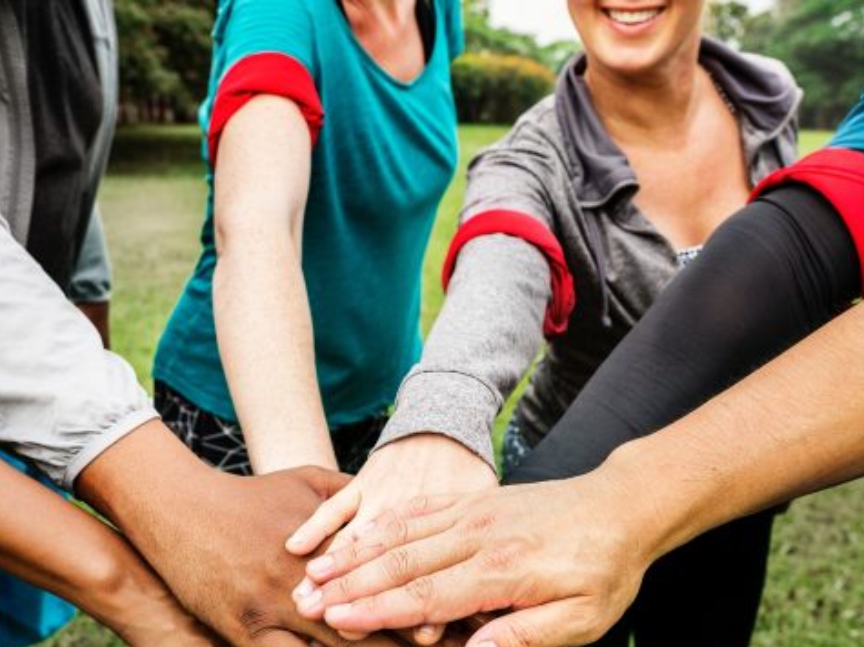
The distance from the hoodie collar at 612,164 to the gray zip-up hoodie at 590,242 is 79 mm.
